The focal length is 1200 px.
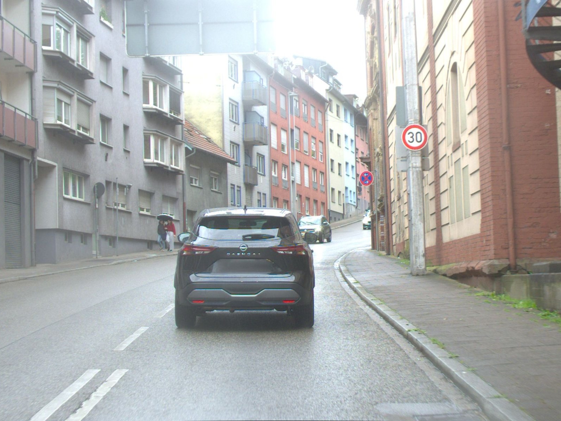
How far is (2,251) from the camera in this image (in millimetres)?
38467

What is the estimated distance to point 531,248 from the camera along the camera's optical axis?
19564mm

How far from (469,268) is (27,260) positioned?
21.5 m

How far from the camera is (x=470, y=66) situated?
2311 cm

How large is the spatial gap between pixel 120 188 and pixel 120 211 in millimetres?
1171

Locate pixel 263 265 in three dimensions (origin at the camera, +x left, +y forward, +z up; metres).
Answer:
(0.21, 14.50, -0.65)

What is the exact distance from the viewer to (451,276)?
26.5m

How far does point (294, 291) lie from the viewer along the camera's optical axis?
582 inches

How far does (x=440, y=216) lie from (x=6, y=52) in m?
16.7

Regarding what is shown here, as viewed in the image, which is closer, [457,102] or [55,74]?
[457,102]

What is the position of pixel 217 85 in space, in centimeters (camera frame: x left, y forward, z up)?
(399, 7588, 785)

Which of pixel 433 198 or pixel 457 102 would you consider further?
pixel 433 198

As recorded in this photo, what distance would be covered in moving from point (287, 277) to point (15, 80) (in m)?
29.9

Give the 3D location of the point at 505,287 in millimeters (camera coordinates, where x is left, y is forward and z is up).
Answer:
(-3668, 19556, -1247)

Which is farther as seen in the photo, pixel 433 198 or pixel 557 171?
pixel 433 198

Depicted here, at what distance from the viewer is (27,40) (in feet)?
132

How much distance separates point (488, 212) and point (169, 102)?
136ft

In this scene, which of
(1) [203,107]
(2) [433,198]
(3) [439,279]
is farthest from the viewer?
(1) [203,107]

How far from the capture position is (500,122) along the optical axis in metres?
19.7

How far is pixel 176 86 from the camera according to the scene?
202ft

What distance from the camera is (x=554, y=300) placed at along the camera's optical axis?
16.1m

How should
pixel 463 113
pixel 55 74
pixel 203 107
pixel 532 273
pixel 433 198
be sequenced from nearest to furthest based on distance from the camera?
1. pixel 532 273
2. pixel 463 113
3. pixel 433 198
4. pixel 55 74
5. pixel 203 107

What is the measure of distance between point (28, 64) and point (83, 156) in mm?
7976
